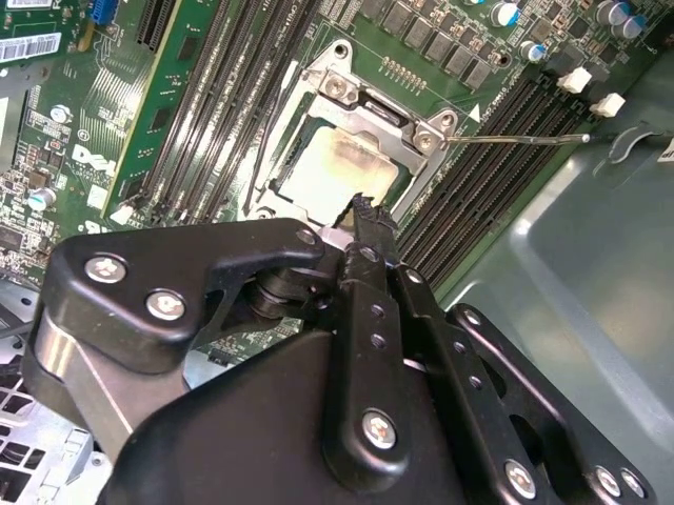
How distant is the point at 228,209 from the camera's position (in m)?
0.207

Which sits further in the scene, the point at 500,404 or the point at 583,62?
the point at 583,62

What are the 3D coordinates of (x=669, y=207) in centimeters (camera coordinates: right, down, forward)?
(12.2, -1.6, 15.1)

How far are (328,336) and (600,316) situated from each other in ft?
0.401

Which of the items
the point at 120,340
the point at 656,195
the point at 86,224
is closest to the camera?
the point at 120,340

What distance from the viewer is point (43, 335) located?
0.069 metres

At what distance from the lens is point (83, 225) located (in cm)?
21.0

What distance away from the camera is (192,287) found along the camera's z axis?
2.98 inches

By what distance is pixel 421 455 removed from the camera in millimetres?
69

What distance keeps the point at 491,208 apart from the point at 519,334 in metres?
0.064

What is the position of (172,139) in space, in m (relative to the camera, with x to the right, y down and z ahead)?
(-0.072, -0.049, 0.184)

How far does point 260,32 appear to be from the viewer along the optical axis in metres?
0.165

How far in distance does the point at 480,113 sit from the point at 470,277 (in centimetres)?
8.9

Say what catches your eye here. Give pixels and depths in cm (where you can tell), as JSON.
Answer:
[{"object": "thin wire locking lever", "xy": [518, 140]}, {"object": "cpu cover", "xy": [374, 110], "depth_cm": 17.9}]

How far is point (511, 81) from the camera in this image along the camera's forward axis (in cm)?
17.9

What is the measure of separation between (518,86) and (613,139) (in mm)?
50

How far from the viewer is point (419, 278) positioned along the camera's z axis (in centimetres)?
13.4

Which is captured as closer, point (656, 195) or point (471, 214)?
point (656, 195)
